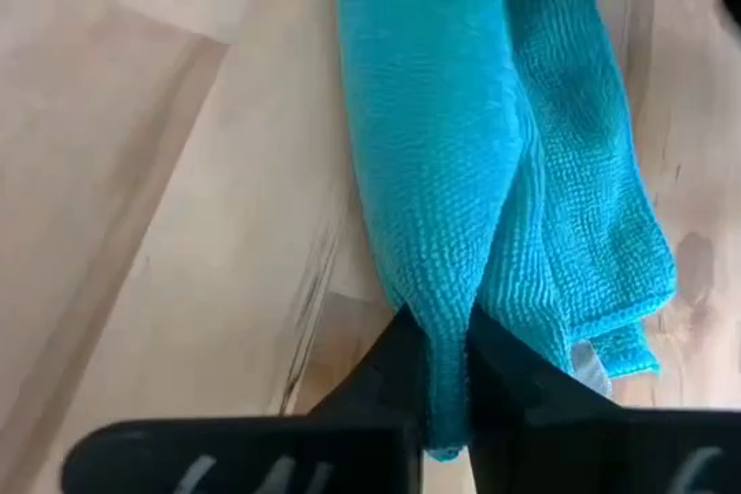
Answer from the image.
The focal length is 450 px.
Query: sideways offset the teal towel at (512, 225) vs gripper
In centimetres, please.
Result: Right 1.7 centimetres.
